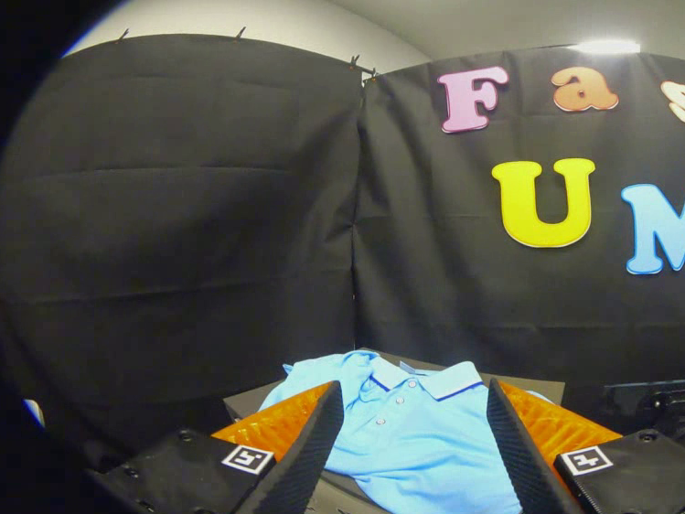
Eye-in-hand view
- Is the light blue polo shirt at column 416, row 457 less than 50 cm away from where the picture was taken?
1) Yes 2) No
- 1)
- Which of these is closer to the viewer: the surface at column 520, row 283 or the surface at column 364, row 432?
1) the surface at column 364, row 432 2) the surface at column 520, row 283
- 1)
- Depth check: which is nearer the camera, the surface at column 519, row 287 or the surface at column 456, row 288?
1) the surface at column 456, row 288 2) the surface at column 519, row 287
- 2)
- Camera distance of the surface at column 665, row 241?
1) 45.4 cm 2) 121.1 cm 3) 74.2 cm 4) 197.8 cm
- 1)
